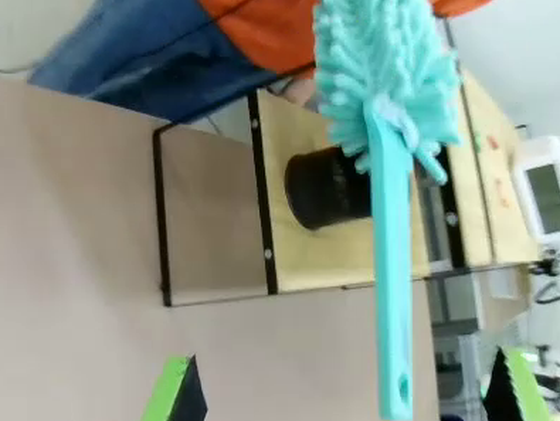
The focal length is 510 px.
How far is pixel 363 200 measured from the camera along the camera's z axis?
0.47m

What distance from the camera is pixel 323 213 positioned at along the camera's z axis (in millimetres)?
498

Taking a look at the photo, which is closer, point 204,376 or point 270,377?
point 204,376

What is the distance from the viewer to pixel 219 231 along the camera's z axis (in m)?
0.66

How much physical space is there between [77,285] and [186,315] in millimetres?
149

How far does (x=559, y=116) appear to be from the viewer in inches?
128.34

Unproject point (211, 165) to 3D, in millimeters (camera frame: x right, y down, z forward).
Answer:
(-89, -60, 670)

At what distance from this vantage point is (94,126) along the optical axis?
0.53 meters

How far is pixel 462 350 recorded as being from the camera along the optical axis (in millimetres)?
2003

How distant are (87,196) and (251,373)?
1.035 ft

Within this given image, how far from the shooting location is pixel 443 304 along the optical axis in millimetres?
3425

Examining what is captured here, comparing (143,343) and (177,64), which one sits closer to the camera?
(143,343)

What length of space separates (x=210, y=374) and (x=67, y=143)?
0.31 metres

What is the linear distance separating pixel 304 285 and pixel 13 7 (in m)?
1.40

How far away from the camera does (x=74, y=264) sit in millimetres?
477

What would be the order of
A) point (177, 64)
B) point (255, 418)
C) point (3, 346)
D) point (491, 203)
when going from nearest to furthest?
point (3, 346), point (491, 203), point (255, 418), point (177, 64)

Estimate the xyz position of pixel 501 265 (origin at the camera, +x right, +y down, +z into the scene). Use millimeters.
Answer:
(214, 53, 467)

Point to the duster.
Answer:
[386, 132]
